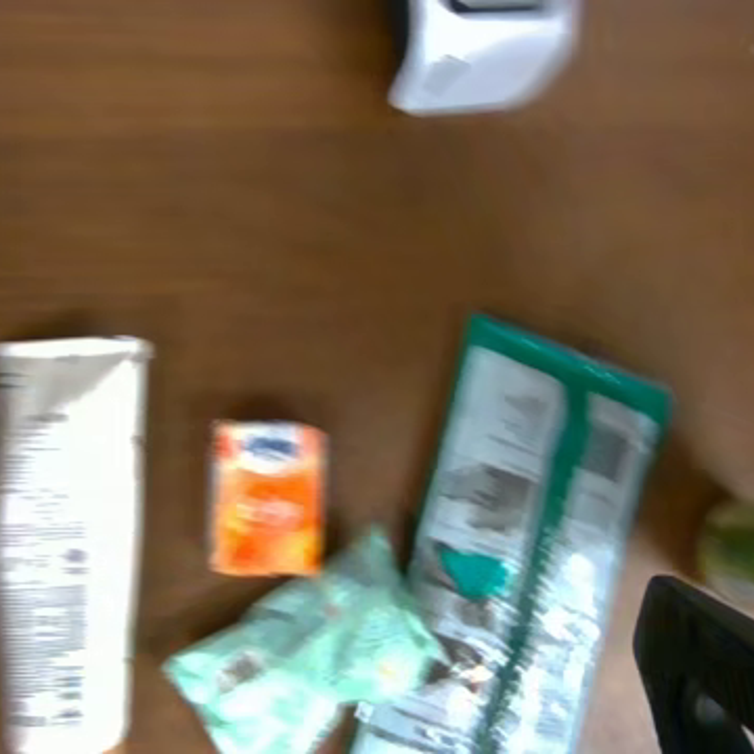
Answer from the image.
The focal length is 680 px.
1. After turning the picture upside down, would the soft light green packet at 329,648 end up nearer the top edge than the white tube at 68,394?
yes
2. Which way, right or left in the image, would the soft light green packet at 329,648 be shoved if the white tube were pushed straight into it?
right
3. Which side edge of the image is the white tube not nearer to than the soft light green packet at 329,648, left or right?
right
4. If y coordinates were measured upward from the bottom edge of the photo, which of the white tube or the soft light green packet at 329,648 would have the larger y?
the white tube
